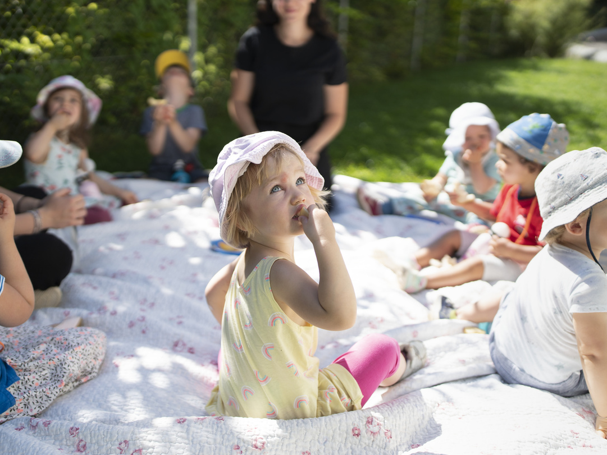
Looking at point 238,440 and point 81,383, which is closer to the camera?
point 238,440

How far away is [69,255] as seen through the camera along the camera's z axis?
288 cm

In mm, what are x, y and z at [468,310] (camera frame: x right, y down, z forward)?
(818, 414, 2739)

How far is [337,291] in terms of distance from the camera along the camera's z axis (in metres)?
1.53

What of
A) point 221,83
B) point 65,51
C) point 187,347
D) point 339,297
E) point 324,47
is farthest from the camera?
point 221,83

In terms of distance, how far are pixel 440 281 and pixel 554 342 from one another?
1.10 m

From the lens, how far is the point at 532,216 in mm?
2875

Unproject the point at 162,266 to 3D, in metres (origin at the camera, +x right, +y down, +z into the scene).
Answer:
(-0.86, 0.24, 3.32)

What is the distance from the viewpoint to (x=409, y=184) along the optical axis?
4869mm

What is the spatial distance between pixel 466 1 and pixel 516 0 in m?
2.41

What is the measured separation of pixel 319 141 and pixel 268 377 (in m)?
2.71

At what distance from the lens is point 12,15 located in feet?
16.4

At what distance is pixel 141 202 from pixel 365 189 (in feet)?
5.79

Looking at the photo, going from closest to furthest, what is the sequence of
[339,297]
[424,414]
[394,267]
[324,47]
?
[339,297], [424,414], [394,267], [324,47]

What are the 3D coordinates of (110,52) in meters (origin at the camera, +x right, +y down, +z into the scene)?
(-2.20, -1.99, 6.14)

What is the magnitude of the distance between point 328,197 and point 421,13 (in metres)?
9.66

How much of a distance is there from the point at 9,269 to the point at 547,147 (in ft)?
8.37

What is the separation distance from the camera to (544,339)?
6.78 feet

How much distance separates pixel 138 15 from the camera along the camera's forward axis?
6.12m

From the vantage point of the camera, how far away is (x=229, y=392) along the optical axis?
1872 millimetres

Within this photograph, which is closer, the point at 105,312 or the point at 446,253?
the point at 105,312

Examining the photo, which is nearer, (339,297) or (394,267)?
(339,297)

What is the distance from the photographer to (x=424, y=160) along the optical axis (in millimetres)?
6021
